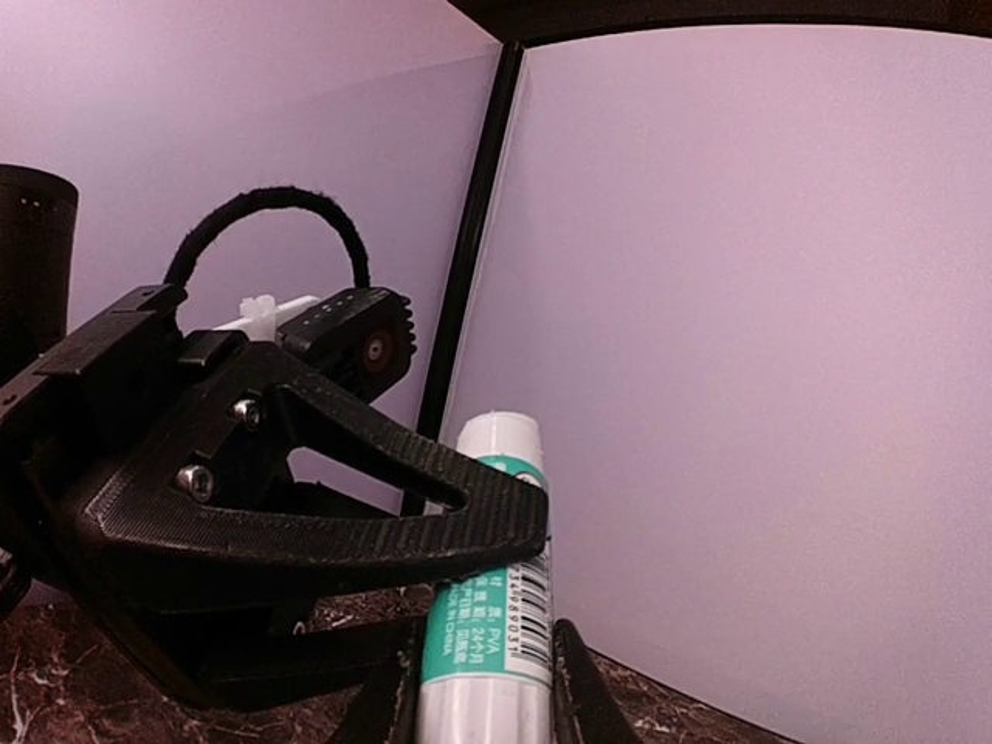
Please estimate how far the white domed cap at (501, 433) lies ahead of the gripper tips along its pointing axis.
0.041 metres

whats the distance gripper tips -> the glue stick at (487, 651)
0.022 metres

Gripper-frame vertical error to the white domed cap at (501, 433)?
up by 0.023 metres

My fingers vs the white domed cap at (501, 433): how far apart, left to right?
right by 0.004 metres

